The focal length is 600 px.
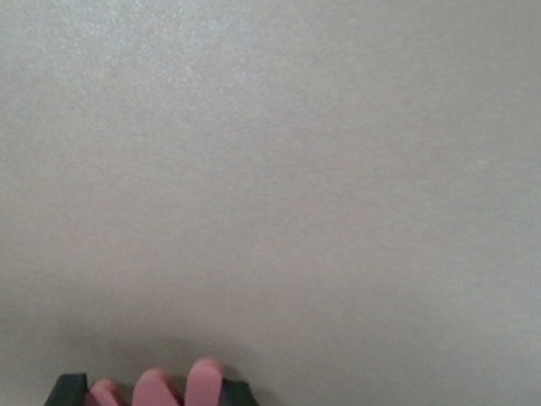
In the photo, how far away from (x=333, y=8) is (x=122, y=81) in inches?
2.45

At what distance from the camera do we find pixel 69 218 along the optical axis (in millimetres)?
166

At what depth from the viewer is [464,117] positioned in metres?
0.17

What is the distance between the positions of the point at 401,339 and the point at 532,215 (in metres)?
0.05

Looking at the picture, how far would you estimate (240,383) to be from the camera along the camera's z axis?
15.4 centimetres

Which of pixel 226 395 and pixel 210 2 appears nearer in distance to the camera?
pixel 226 395

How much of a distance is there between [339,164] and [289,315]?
0.04 meters

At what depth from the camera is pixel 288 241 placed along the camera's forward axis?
169 mm

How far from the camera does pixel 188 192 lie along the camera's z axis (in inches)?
6.59

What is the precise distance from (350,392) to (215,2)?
0.377 ft

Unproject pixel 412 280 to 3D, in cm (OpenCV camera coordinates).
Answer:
(3.8, 2.1, 17.0)

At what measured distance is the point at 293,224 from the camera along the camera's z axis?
0.554 ft

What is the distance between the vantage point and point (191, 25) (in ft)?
0.55

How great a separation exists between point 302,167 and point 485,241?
54 mm

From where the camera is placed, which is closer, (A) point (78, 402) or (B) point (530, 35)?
(A) point (78, 402)

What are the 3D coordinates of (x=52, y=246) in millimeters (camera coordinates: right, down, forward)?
(-62, 12, 166)

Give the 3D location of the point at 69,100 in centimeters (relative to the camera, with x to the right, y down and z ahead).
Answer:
(-5.7, -2.9, 16.5)

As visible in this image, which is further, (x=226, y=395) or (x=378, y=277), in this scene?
(x=378, y=277)

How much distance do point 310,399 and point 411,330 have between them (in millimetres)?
34

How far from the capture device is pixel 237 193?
168mm

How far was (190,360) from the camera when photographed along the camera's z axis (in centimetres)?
16.8
